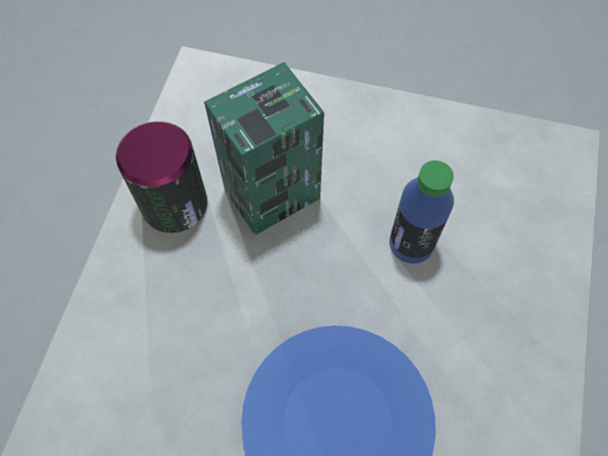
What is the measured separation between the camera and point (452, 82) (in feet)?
5.321

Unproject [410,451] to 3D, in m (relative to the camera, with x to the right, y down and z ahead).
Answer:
(0.097, 0.203, 0.574)

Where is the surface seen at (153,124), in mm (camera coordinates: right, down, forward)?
(-146, -101, 614)

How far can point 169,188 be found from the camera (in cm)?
59.8

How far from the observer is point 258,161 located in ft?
1.839

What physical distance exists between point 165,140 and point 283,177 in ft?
0.391

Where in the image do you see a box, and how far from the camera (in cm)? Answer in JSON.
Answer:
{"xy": [268, 146], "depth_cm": 55.0}

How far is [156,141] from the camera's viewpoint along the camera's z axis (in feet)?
1.984

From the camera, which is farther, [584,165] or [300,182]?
[584,165]

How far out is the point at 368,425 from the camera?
23.28 inches

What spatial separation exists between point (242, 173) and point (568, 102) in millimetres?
1280

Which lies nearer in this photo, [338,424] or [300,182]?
[338,424]

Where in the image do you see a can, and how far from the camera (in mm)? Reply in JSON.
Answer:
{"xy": [163, 175], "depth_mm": 588}

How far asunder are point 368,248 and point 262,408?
20.2 cm

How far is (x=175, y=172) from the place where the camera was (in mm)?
590

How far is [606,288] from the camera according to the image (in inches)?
54.12

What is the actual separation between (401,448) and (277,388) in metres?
0.128

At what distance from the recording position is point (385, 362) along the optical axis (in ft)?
1.999
